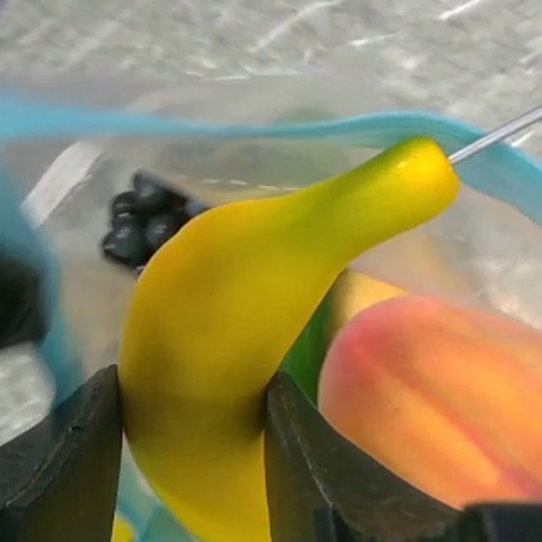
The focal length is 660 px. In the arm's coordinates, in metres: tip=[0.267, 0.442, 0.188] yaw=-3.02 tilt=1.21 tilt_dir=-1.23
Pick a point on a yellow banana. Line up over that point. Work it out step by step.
Yellow banana: at (237, 301)
Spot straight below the gripper: (192, 386)
Gap right in the picture ≈ 0.024 m
Gap up in the picture ≈ 0.012 m
Picture right, in the arm's axes = (cos(yaw), sin(yaw)) = (cos(-3.02), sin(-3.02)) = (-0.993, -0.121)
Picture up, in the arm's axes = (-sin(yaw), cos(yaw)) = (0.121, -0.993)
Move = gap right × picture right + gap up × picture up = 0.024 × (-0.993, -0.121) + 0.012 × (0.121, -0.993) = (-0.022, -0.015) m
New position = tip + move = (0.267, 0.442) + (-0.022, -0.015) = (0.245, 0.427) m
Length of the move = √((-0.022)² + (-0.015)²) = 0.027 m
Lined up already (within 0.02 m)? 0.027 ≥ 0.02, so no
